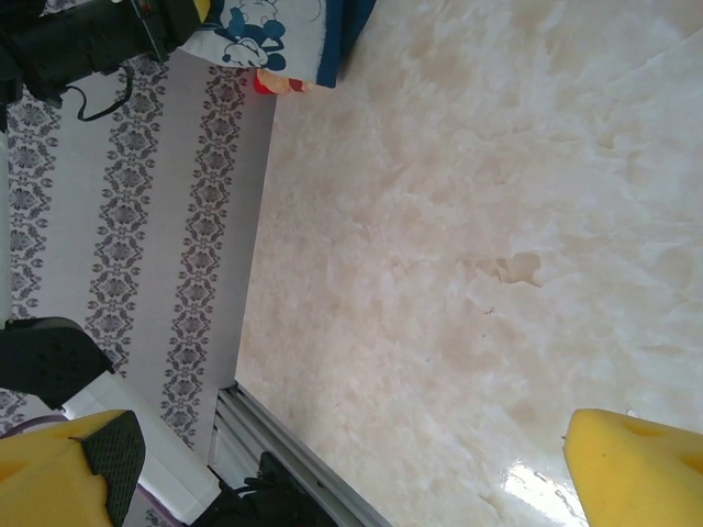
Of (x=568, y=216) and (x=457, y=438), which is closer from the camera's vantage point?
(x=568, y=216)

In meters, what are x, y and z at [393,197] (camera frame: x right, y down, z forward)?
(0.046, -0.079, 0.479)

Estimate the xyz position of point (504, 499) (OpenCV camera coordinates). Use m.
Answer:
(0.121, 0.183, 0.340)

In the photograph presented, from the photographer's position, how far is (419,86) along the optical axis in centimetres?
46.3

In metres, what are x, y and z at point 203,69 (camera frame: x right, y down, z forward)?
(-0.252, -0.339, 0.732)

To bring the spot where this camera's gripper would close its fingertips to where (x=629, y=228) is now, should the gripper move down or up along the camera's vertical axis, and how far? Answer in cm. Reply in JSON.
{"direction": "up", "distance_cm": 6.2}

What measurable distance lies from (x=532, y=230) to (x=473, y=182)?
76mm

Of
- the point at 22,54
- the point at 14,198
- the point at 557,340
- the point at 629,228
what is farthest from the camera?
the point at 14,198

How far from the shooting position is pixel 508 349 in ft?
1.149

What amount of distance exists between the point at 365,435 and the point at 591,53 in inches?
16.36

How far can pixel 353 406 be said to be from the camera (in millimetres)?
501

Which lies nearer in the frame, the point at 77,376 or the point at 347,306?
the point at 77,376

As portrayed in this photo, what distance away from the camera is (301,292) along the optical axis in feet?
2.029

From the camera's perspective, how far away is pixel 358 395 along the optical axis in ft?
1.625

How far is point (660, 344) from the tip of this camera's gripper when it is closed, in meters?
0.257

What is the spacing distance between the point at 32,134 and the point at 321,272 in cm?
45.9

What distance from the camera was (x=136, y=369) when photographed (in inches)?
29.01

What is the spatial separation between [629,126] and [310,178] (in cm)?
42.1

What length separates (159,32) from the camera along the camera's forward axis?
426mm

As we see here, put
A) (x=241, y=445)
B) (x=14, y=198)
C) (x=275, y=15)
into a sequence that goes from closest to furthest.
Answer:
(x=275, y=15), (x=14, y=198), (x=241, y=445)

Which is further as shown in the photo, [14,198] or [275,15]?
[14,198]

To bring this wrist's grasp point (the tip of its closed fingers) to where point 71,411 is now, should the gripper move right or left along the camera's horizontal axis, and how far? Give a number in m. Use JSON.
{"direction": "left", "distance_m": 0.262}

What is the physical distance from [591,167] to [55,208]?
69.6 centimetres

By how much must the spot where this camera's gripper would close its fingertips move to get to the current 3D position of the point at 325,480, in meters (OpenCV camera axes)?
(-0.033, 0.229, 0.442)

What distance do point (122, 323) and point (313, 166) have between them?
1.357 ft

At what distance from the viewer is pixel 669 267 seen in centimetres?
26.5

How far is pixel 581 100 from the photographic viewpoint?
32.0 cm
